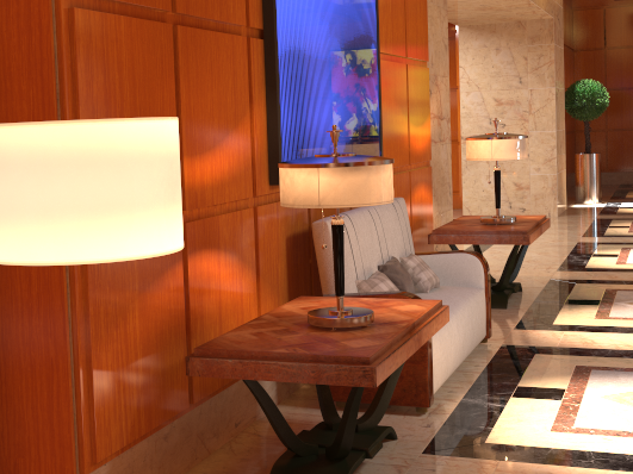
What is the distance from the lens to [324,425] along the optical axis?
4689 millimetres

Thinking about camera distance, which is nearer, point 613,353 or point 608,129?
point 613,353

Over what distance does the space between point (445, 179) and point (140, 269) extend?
19.5 ft

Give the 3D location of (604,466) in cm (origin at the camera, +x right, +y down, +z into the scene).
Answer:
(115, 92, 441)

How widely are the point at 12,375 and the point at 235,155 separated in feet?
5.30

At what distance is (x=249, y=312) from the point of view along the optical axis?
16.2 feet

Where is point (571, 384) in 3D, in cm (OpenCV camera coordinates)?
(133, 77, 575)

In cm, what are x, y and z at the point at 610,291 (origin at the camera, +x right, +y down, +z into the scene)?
(232, 43, 869)

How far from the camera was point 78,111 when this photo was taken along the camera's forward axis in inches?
136

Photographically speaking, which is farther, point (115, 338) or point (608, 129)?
point (608, 129)

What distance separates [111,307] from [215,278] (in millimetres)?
916

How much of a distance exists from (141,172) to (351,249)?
4.11 metres

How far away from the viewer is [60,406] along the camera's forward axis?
352cm

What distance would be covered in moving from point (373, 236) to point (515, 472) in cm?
190

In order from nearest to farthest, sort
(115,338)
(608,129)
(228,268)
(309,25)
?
(115,338)
(228,268)
(309,25)
(608,129)

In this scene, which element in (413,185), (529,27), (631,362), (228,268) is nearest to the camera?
(228,268)

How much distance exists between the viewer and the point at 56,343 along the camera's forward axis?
3.50 m

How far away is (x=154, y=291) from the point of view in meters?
3.99

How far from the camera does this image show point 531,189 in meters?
15.2

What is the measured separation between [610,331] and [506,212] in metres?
8.30

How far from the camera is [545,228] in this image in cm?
854

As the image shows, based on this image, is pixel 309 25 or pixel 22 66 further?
pixel 309 25

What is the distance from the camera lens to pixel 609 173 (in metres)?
21.6
